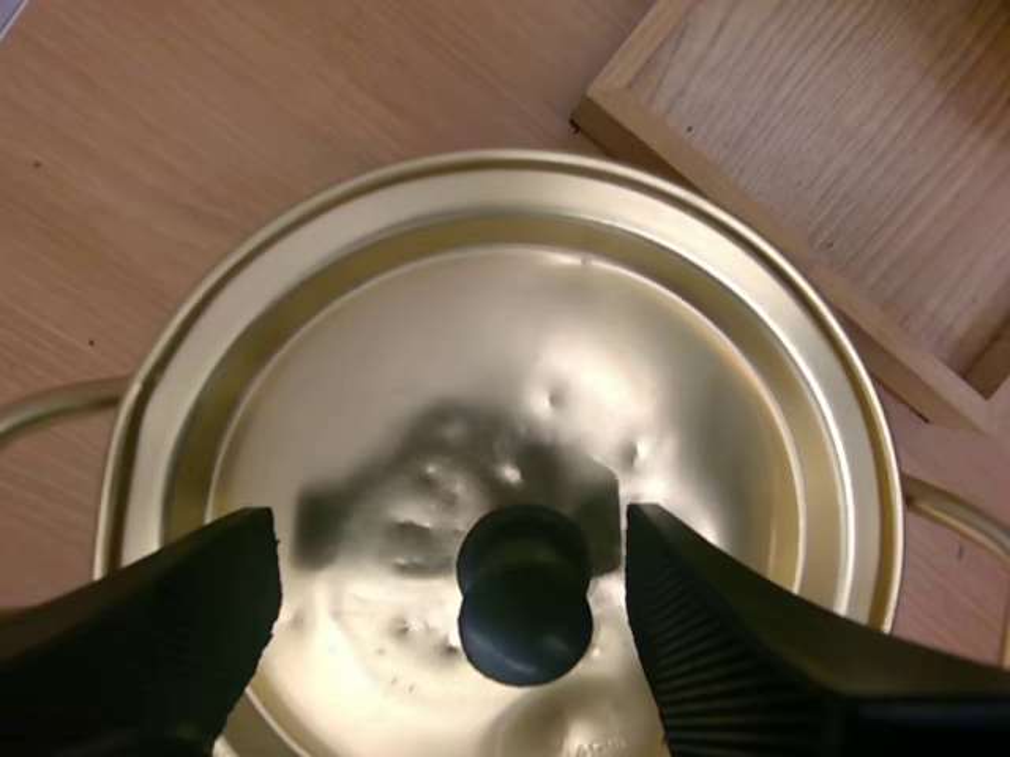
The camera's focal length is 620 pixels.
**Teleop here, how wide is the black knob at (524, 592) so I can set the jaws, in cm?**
2.1 cm

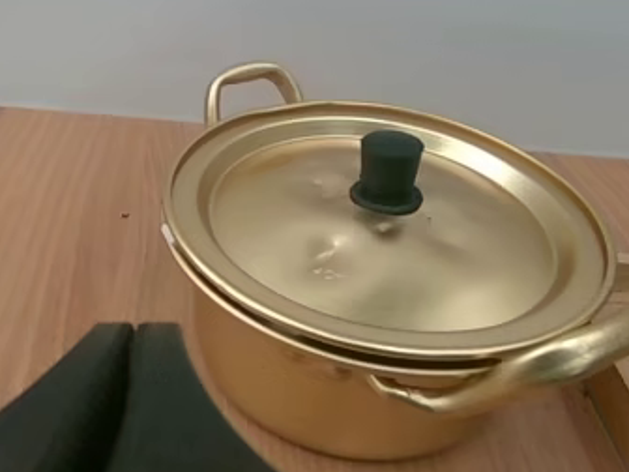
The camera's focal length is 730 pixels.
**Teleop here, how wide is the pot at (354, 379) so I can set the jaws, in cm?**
15.2 cm

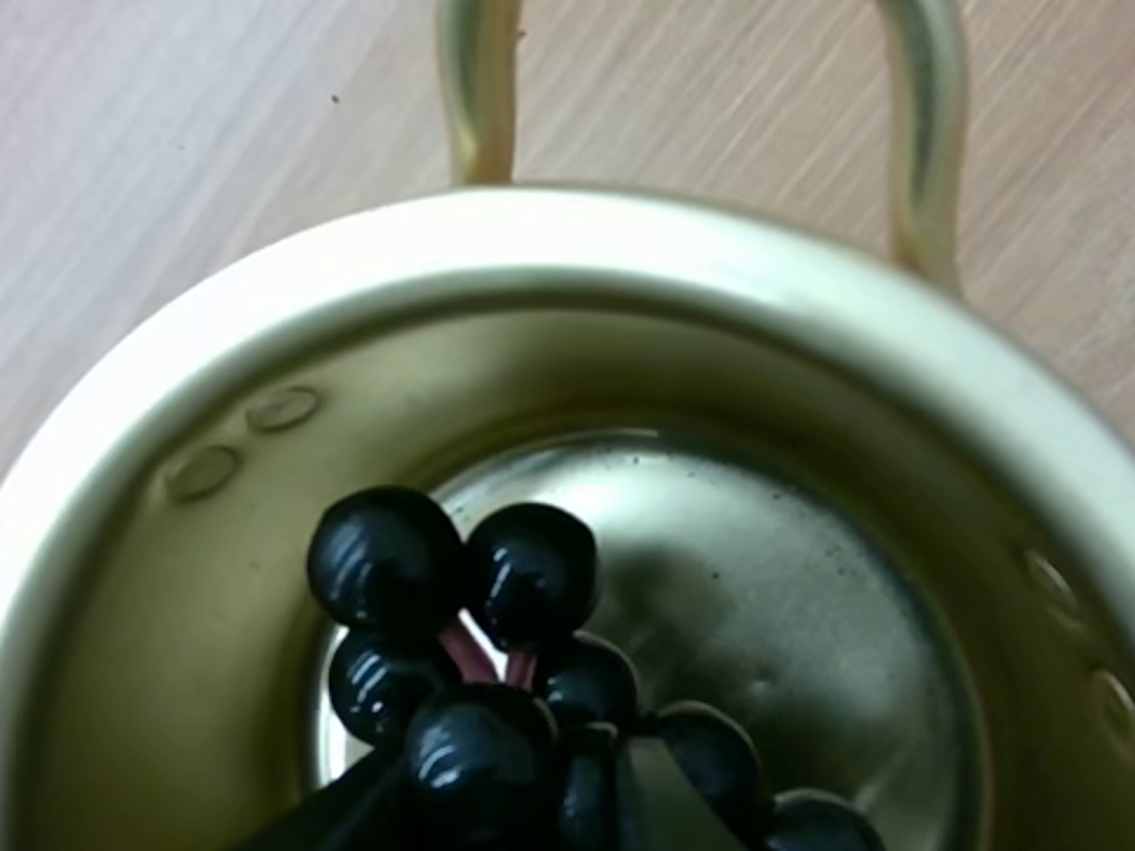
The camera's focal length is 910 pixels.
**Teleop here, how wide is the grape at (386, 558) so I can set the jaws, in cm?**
2.0 cm

